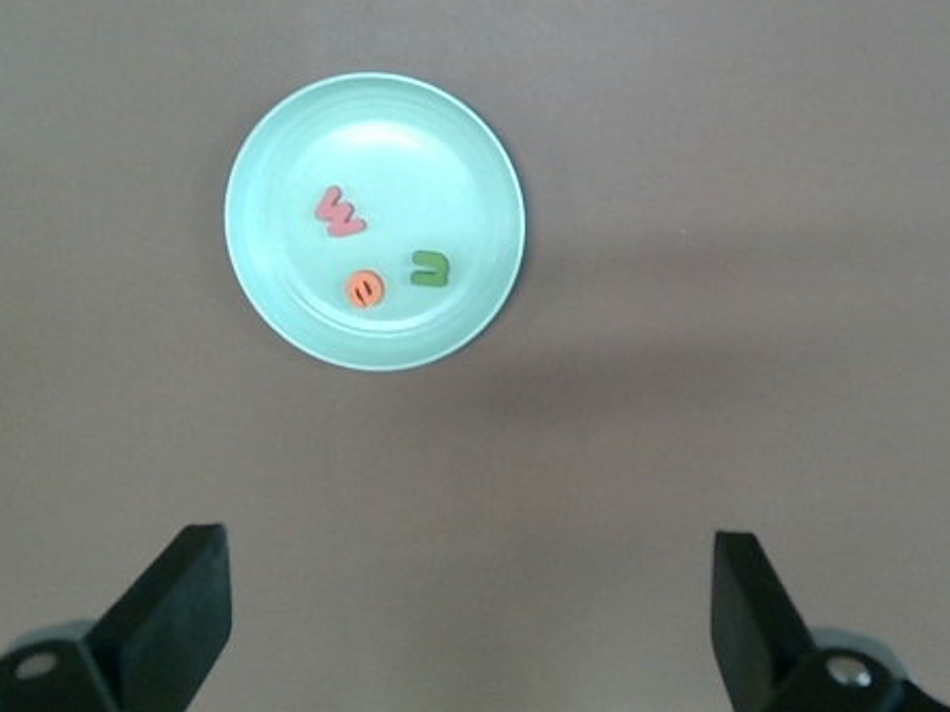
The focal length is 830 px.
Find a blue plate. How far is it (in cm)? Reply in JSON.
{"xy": [372, 200], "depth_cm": 56.0}
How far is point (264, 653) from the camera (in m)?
0.621
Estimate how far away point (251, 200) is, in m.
0.550
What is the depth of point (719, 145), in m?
0.553
